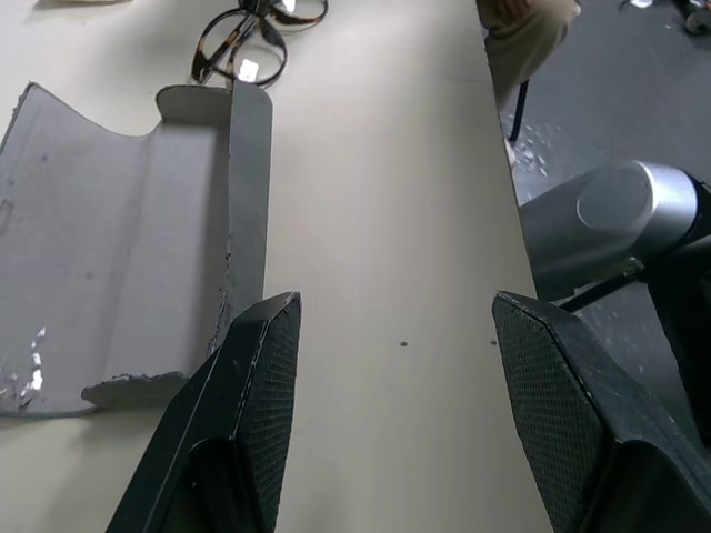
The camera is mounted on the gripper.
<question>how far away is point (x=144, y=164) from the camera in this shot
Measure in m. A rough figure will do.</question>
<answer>0.23 metres</answer>
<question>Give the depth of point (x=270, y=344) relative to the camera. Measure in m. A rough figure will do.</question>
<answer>0.08 metres</answer>
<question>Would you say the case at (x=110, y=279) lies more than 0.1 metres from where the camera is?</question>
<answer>Yes</answer>
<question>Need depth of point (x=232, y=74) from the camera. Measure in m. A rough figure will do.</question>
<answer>0.26 metres</answer>
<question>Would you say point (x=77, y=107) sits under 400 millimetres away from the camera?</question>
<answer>Yes</answer>
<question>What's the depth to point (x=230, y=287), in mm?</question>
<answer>159 millimetres</answer>
